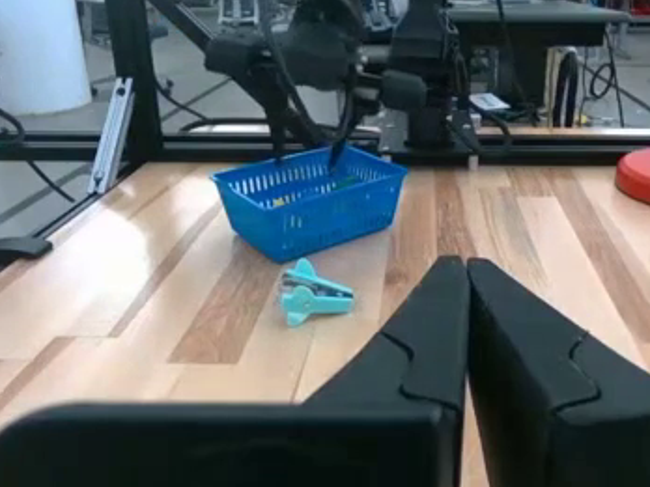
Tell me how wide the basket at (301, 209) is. 0.157 m
